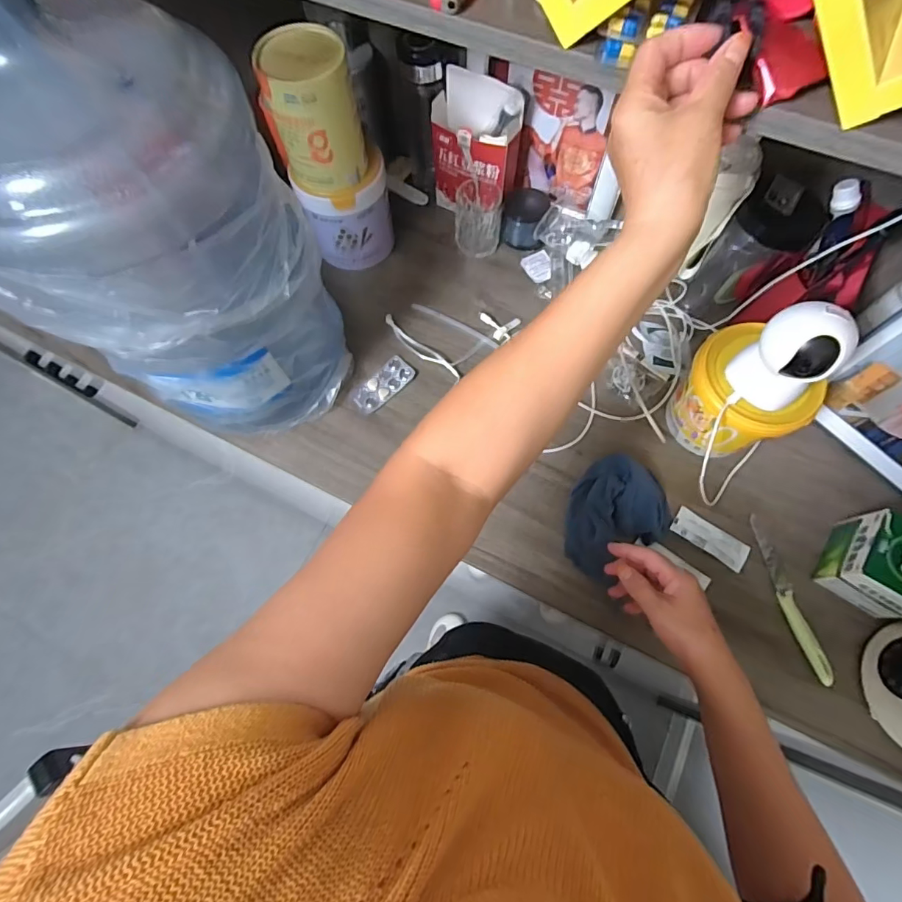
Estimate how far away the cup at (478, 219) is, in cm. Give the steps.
Edge pixels: (477, 181), (472, 258)
Physical size ≈ 11.7 cm
Size in the image = √((477 - 472)² + (258 - 181)²) = 77 px
Focal length ≈ 470 px
Distance from the camera = focal length × physical size / size in the image = 470 × 11.7 / 77 = 71.4 cm
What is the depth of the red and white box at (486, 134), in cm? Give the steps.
Edge pixels: (472, 71), (453, 211)
Physical size ≈ 20.8 cm
Size in the image = √((472 - 453)² + (211 - 71)²) = 141 px
Distance from the camera = focal length × physical size / size in the image = 470 × 20.8 / 141 = 69.3 cm
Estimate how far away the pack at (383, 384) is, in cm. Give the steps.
Edge pixels: (356, 409), (410, 364)
Physical size ≈ 9.9 cm
Size in the image = √((410 - 356)² + (409 - 364)²) = 70 px
Distance from the camera = focal length × physical size / size in the image = 470 × 9.9 / 70 = 66.5 cm
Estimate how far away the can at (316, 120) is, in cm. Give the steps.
Edge pixels: (291, 23), (327, 197)
Physical size ≈ 21.4 cm
Size in the image = √((327 - 291)² + (197 - 23)²) = 178 px
Distance from the camera = focal length × physical size / size in the image = 470 × 21.4 / 178 = 56.5 cm
